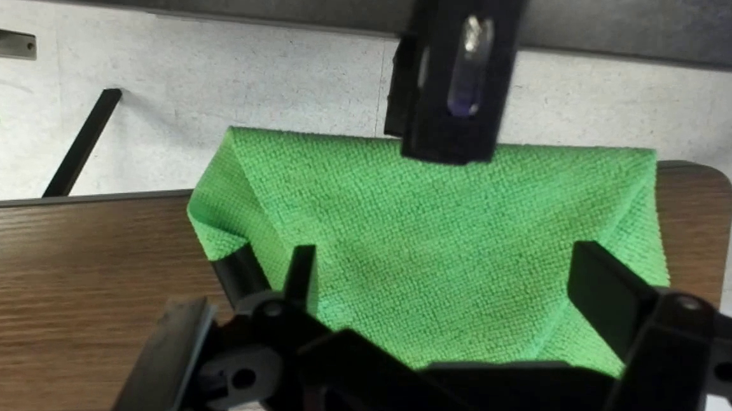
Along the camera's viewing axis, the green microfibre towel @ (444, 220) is 19.0 centimeters out.
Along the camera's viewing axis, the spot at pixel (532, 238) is 19.0 centimeters out.
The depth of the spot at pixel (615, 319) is 13.2 centimeters.
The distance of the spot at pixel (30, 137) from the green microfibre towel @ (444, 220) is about 107.3 centimeters.
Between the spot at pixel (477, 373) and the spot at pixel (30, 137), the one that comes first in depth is the spot at pixel (477, 373).
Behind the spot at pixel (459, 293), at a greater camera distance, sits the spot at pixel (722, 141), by 64.3 centimeters.
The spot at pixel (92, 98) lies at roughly 94.3 centimeters from the camera.
